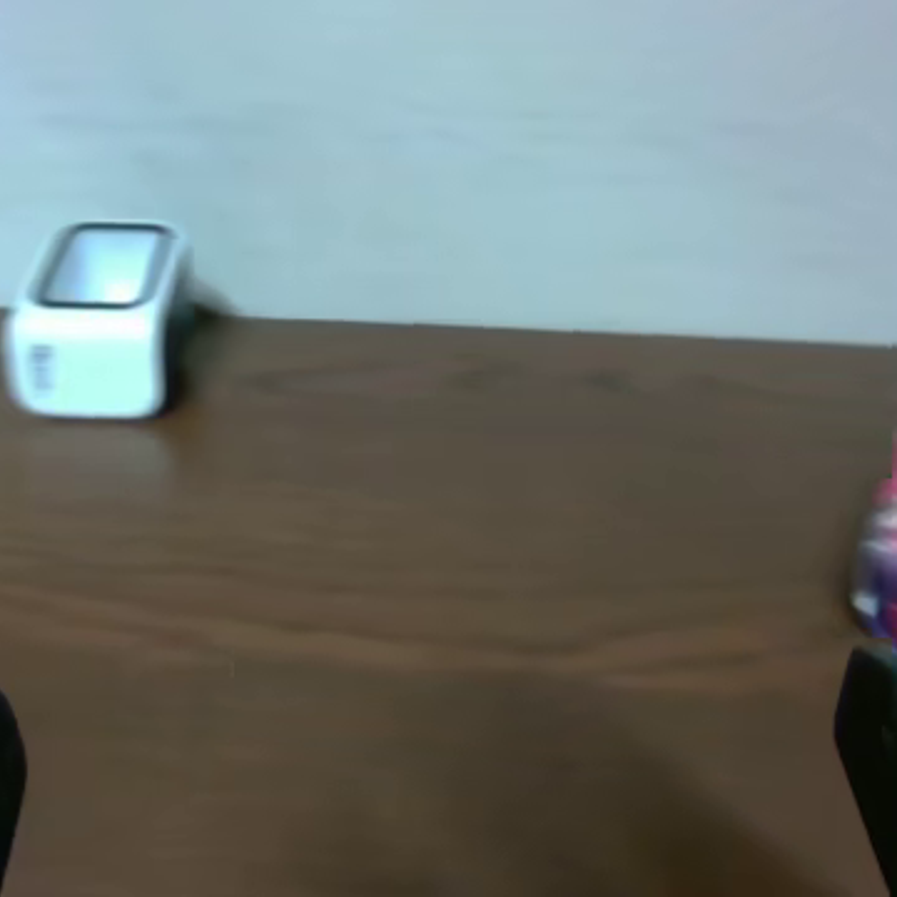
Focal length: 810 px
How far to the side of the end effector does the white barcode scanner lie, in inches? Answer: About 6.9 inches to the left, I think.
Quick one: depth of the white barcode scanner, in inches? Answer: That's 17.9 inches.
